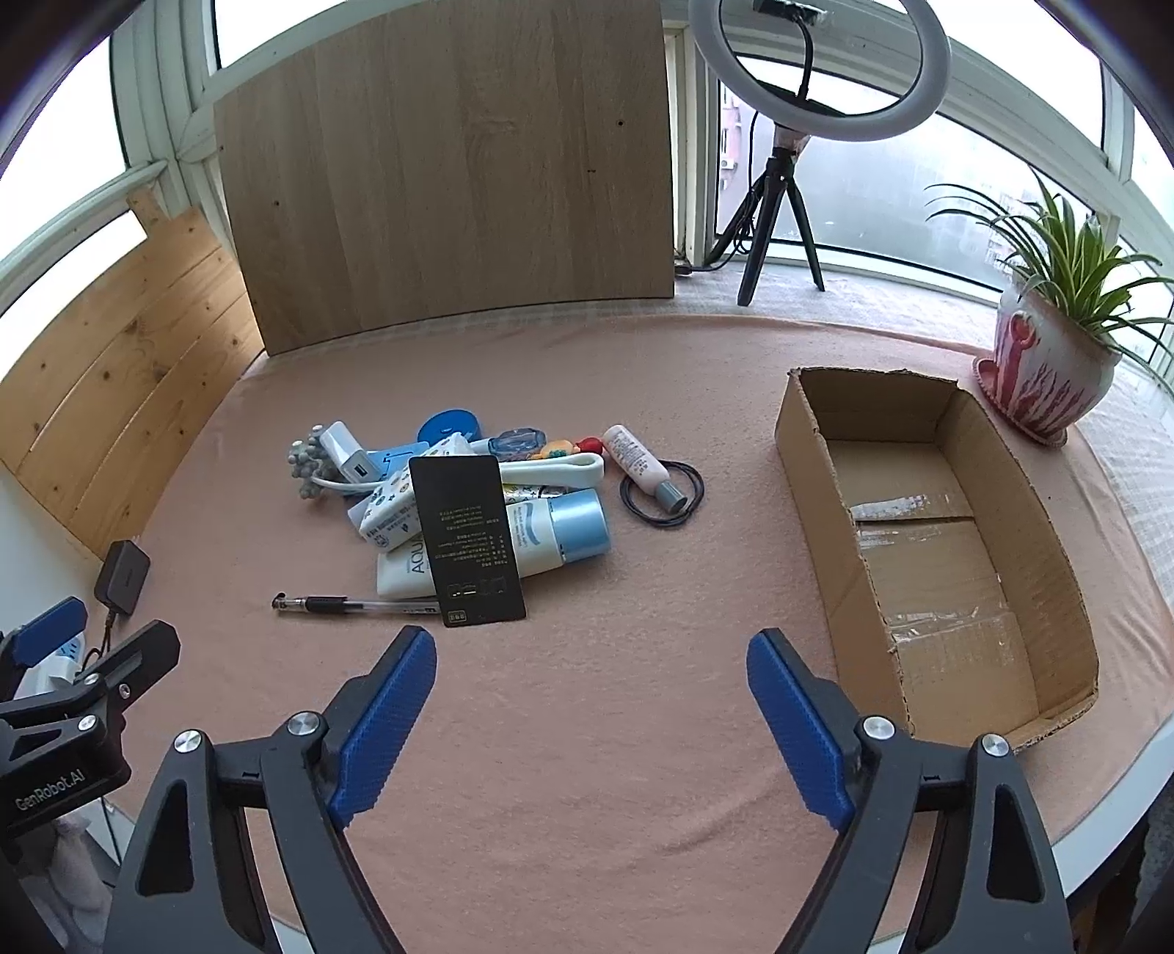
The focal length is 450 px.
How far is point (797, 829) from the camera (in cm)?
16.2
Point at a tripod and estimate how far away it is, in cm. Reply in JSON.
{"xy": [776, 180], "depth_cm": 36.3}
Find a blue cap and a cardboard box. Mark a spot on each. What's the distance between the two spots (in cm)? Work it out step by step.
Blue cap: pixel (577, 514), depth ≈ 25.2 cm
Cardboard box: pixel (960, 627), depth ≈ 20.6 cm
Offset across the image ≈ 24.9 cm
Depth offset = 25.2 − 20.6 = 4.6 cm
Straight-line distance = √(offset across the image² + depth offset²) = √(24.9² + 4.6²) = 25.3 cm
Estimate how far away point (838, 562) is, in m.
0.209
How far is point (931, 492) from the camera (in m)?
0.268
